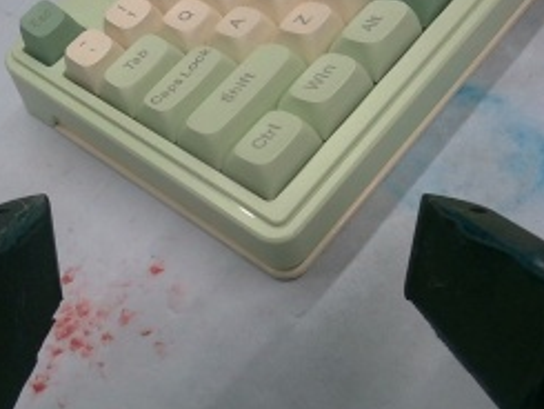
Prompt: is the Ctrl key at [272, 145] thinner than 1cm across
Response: no

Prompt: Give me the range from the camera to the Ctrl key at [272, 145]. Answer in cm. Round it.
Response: 13cm

